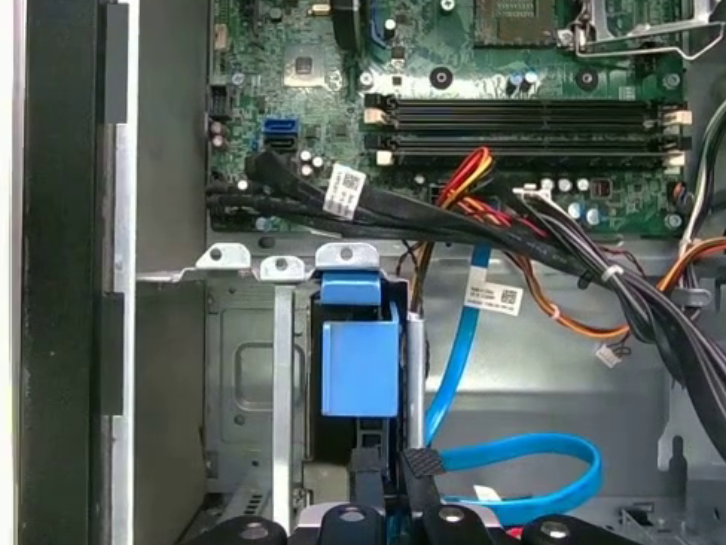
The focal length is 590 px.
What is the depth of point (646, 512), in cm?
30.9
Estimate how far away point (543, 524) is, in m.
0.109
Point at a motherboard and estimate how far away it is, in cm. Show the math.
Position in the image: (392, 37)
Endpoints: (211, 60), (680, 60)
Size in pixels = 680 − 211 = 469 px
Physical size ≈ 24.2 cm
Distance = focal length × physical size / size in pixels = 590 × 24.2 / 469 = 30.4 cm
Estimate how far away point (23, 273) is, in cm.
14.9
